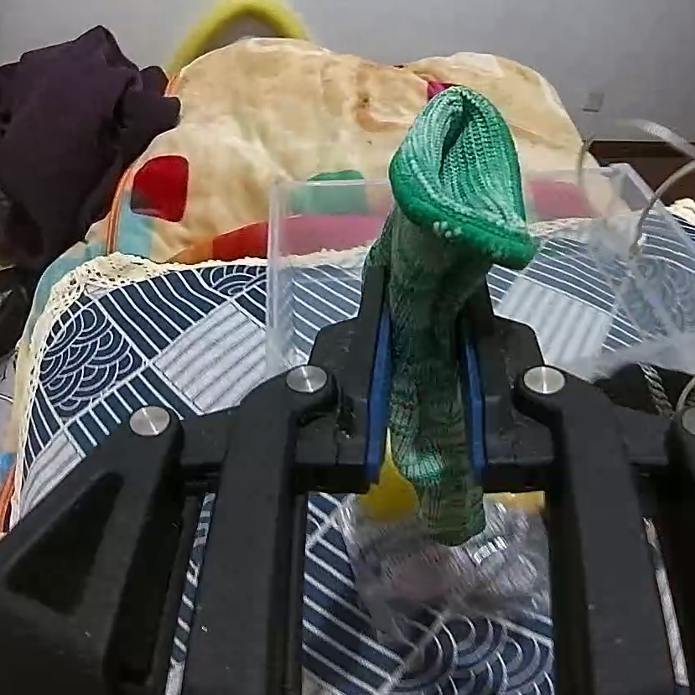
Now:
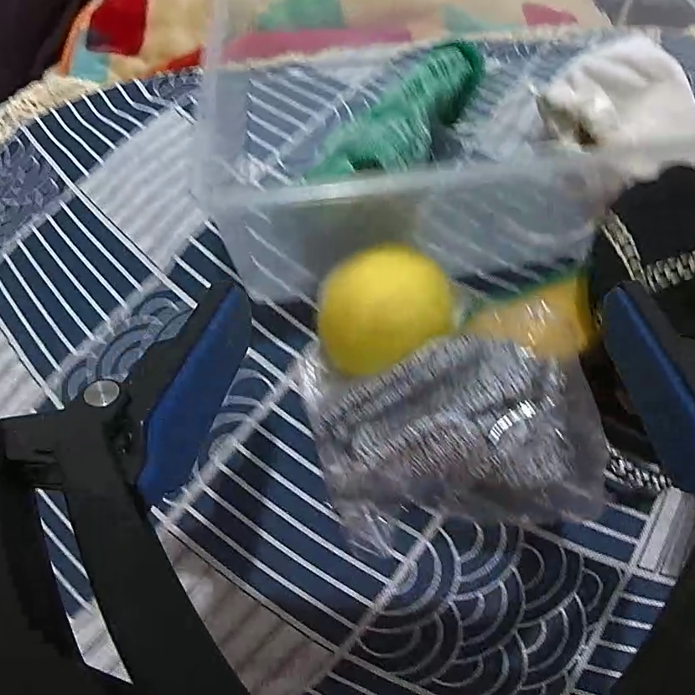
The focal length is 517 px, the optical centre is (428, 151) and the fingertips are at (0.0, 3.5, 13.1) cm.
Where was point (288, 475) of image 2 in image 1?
[330, 586]
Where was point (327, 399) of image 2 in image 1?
[362, 534]
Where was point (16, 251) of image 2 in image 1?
[99, 408]
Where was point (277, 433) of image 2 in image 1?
[321, 557]
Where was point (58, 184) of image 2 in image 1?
[132, 355]
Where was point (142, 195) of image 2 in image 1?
[209, 375]
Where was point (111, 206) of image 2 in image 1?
[182, 381]
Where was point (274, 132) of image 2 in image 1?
[315, 329]
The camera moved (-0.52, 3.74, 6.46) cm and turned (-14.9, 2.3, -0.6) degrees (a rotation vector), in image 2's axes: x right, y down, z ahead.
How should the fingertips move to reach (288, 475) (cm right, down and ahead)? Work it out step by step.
In image 1: (330, 586)
Lens distortion: too large to triangulate
Estimated depth ≈ 14.8 cm
Right of the camera ≈ -4.8 cm
Down from the camera ≈ 11.2 cm
From the fingertips = (right, down, depth) - fingertips = (-4.8, 11.2, 14.8) - (0.0, 3.5, 13.1) = (-4.8, 7.7, 1.7) cm
Is that point where the fingertips would close? no
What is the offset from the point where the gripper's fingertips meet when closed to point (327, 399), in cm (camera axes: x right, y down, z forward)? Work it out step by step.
In image 1: (362, 534)
Lens distortion: too large to triangulate
Estimated depth ≈ 15.4 cm
Right of the camera ≈ -3.3 cm
Down from the camera ≈ 8.2 cm
From the fingertips = (right, down, depth) - fingertips = (-3.3, 8.2, 15.4) - (0.0, 3.5, 13.1) = (-3.3, 4.7, 2.3) cm
Is that point where the fingertips would close? no
